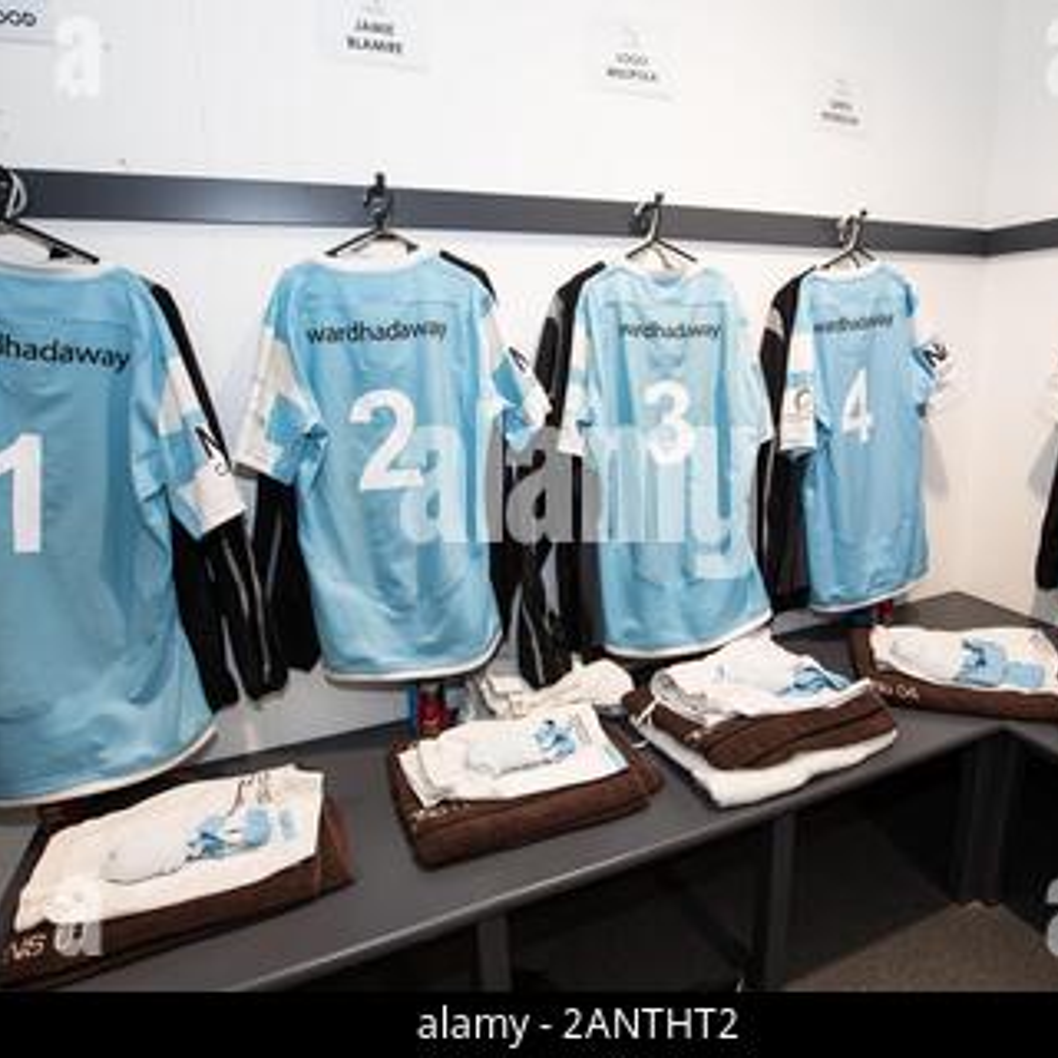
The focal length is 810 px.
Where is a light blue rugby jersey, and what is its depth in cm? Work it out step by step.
Location: (391, 454)
Edges: (371, 259), (411, 679)
Size in the image = √((411 - 371)² + (679 - 259)²) = 422 px
Real size ≈ 69.3 cm
Depth = focal length × real size / size in the image = 810 × 69.3 / 422 = 133.0 cm
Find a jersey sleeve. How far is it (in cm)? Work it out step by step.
Location: (180, 441)
Edges: (150, 302), (206, 533)
Size in the image = √((206 - 150)² + (533 - 302)²) = 238 px
Real size ≈ 35.2 cm
Depth = focal length × real size / size in the image = 810 × 35.2 / 238 = 119.8 cm
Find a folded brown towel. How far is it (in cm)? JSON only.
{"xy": [173, 920], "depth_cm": 103.5}
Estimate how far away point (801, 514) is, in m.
1.73
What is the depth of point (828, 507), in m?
1.73
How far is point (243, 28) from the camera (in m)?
1.26
